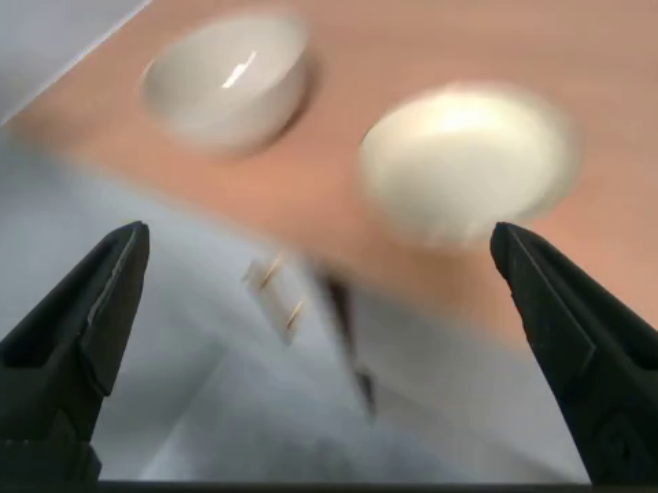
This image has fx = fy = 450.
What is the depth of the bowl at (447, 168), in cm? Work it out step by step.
Actual size ≈ 14.8 cm
Edges: (369, 202), (566, 118)
Size in pixels = √((566 − 369)² + (202 − 118)²) = 214 px
Depth = focal length × actual size / size in pixels = 450 × 14.8 / 214 = 31.1 cm
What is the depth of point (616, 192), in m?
0.256
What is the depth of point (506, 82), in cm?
33.7
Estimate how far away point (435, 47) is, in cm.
38.8
